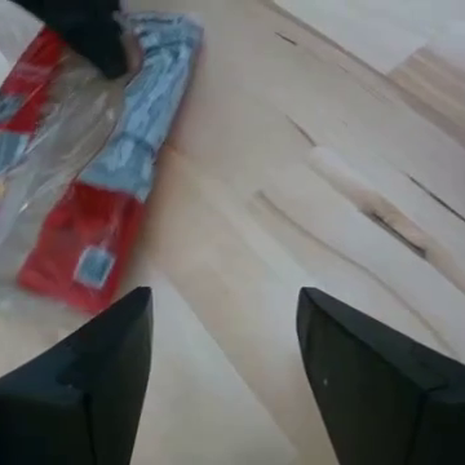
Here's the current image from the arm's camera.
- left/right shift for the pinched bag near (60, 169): 0.068 metres to the left
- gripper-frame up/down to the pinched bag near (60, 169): 0.017 metres up
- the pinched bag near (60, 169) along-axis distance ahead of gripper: 0.086 metres
